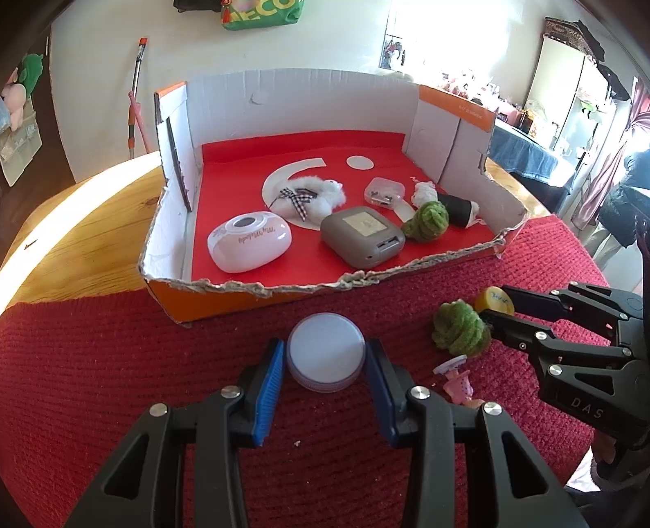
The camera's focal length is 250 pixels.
<question>From the camera's point of view, which is nearer: the spot at pixel <206, 330> or the spot at pixel <526, 192>?</question>
<answer>spot at pixel <206, 330></answer>
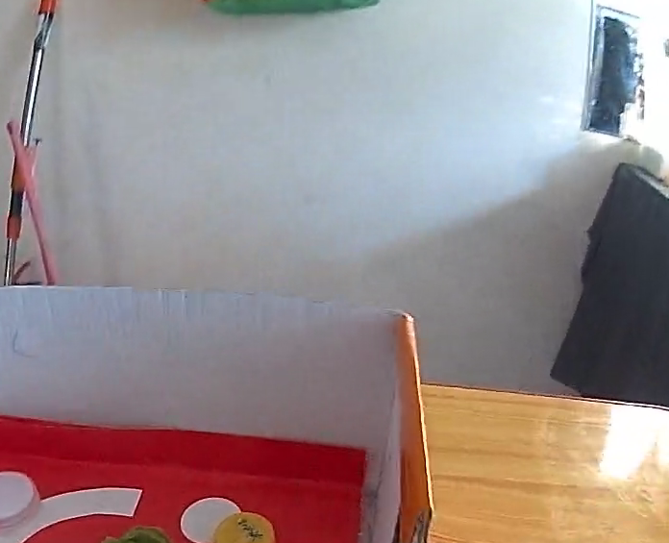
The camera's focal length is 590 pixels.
<question>From the camera's point of view, which is nearer: the spot at pixel <313, 455> or the spot at pixel <546, 141>?</question>
<answer>spot at pixel <313, 455></answer>
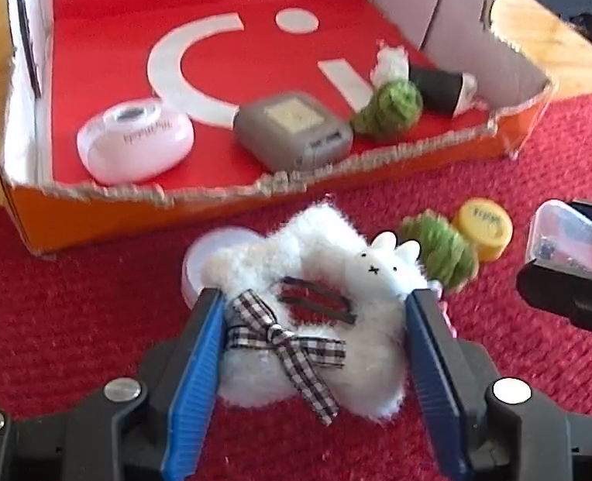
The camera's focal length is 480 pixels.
<question>From the camera's point of view, which is nearer: the spot at pixel <182, 285> or the spot at pixel <315, 466>?</question>
<answer>spot at pixel <315, 466></answer>
